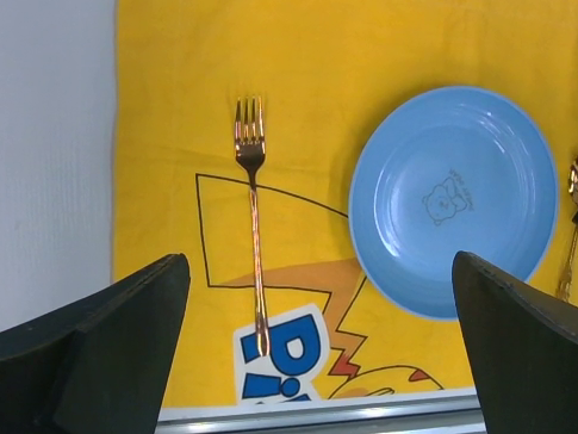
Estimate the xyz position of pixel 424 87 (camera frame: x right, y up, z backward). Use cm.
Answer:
(11.6, 11.1, -38.9)

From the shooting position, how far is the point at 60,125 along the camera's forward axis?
343mm

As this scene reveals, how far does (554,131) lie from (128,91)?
37.6cm

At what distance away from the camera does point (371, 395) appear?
0.423 metres

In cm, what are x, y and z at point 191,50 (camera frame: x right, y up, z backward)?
(-7.3, 12.5, -35.0)

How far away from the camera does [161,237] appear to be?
1.201 feet

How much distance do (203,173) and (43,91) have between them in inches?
4.93

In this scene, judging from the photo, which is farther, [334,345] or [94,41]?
[334,345]

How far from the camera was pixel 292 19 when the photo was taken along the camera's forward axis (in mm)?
361

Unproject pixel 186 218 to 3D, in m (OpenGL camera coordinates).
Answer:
(-0.079, -0.001, -0.368)

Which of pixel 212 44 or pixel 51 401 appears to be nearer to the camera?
pixel 51 401

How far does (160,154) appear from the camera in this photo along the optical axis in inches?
14.05

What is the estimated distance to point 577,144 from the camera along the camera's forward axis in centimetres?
42.8

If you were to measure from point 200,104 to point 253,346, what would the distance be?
0.660 feet

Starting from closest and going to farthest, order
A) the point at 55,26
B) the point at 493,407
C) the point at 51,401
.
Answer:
the point at 51,401, the point at 493,407, the point at 55,26

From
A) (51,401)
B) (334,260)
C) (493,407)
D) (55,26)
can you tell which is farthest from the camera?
(334,260)

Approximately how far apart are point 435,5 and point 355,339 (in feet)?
0.971

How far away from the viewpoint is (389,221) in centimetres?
39.6

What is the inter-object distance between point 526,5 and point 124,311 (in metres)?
0.438

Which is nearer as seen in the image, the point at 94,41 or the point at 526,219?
the point at 94,41

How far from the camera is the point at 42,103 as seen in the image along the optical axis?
33.8cm

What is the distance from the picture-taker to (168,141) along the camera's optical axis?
0.357 meters

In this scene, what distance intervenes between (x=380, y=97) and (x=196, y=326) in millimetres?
241
